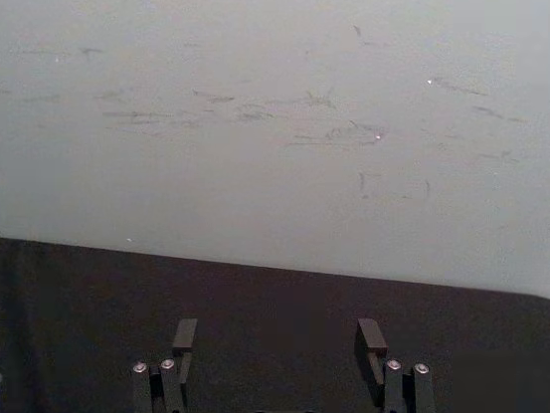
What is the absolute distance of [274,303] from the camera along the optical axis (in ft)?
1.25

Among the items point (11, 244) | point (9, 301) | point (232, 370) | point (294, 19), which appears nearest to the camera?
point (232, 370)

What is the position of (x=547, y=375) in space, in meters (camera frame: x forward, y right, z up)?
(0.319, 0.218, -0.135)

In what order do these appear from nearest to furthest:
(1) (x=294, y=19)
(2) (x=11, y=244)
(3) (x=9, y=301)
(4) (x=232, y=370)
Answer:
(4) (x=232, y=370)
(1) (x=294, y=19)
(3) (x=9, y=301)
(2) (x=11, y=244)

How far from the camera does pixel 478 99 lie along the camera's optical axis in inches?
13.55

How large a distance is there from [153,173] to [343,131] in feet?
0.65

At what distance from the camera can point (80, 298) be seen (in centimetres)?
36.9

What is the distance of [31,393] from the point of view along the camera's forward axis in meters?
0.27

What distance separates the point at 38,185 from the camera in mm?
433

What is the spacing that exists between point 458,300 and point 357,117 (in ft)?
0.69

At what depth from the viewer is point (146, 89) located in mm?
371

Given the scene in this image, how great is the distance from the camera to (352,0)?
0.32 meters

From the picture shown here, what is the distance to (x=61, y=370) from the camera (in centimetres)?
29.4

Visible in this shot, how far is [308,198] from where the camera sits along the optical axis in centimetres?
40.2

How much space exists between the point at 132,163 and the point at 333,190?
0.21 metres

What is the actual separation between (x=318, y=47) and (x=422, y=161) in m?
0.14

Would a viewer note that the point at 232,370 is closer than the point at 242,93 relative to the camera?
Yes

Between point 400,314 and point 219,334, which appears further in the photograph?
point 400,314

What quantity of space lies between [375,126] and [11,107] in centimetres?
37.0

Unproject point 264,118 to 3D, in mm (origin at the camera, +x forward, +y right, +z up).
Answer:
(371, -11, 83)

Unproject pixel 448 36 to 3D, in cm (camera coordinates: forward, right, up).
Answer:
(32.5, 14.2, 14.0)

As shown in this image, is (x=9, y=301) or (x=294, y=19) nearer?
(x=294, y=19)

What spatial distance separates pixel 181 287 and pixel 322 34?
27.2 cm
